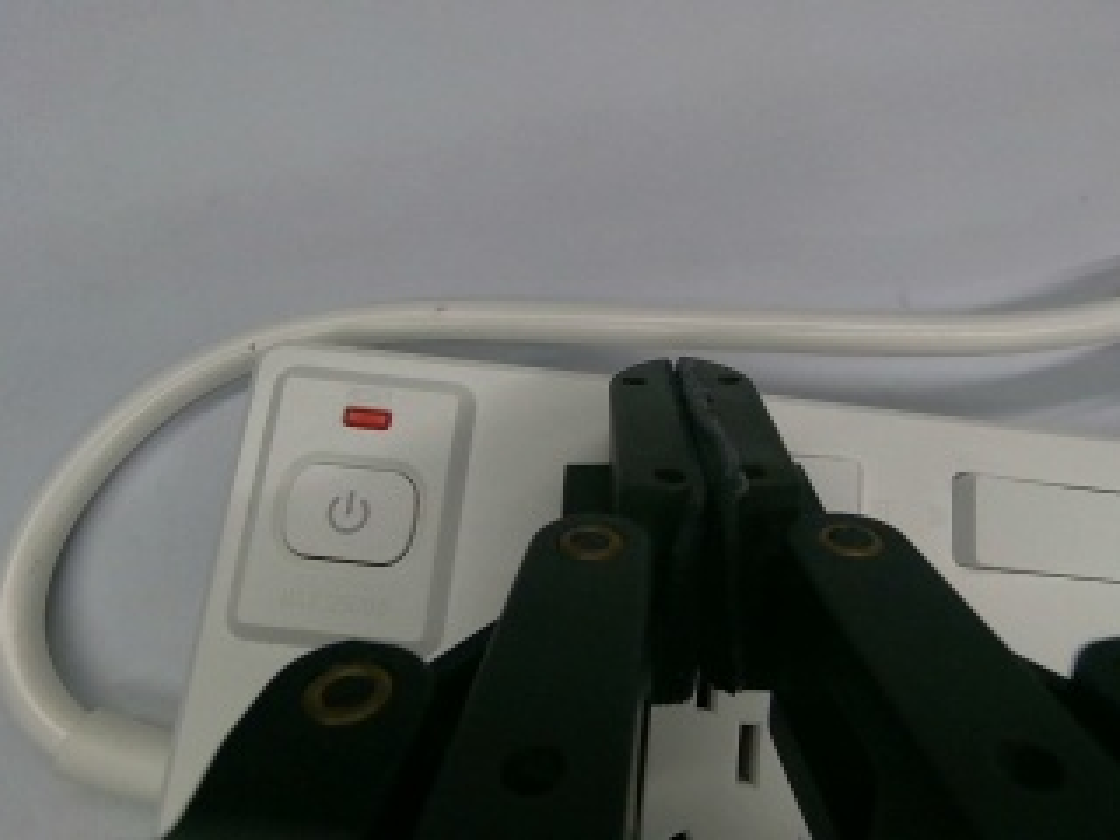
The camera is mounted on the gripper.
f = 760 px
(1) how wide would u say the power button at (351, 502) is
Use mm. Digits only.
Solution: 18
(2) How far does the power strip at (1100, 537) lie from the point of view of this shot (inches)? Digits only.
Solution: 4.5
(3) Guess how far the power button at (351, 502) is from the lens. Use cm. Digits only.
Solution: 10.6
